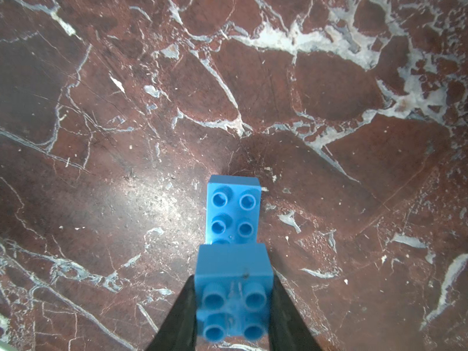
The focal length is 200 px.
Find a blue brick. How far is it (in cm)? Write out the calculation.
Pixel: (233, 193)
Opposite edges: (206, 209), (259, 211)
Size in the image = √((259 - 206)² + (211 - 209)²) = 53 px
True size ≈ 3.1 cm
Depth = focal length × true size / size in the image = 200 × 3.1 / 53 = 11.7 cm
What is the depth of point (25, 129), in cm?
16.6
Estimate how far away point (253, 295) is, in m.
0.080
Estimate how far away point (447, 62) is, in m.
0.150
